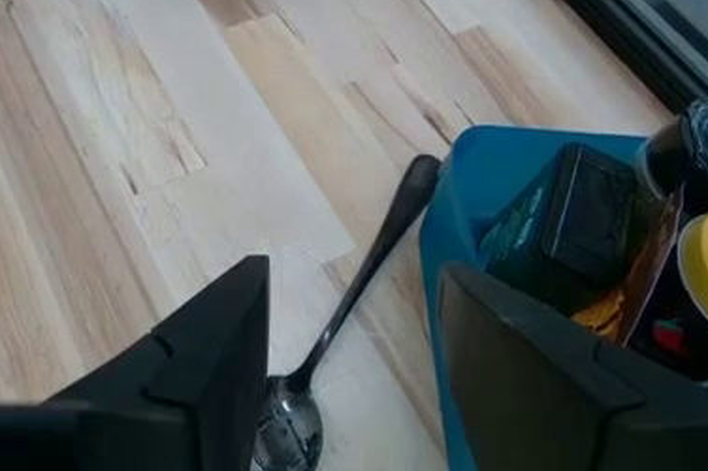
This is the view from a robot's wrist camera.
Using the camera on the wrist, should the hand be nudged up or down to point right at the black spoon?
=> down
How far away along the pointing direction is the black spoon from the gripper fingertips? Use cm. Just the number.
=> 8
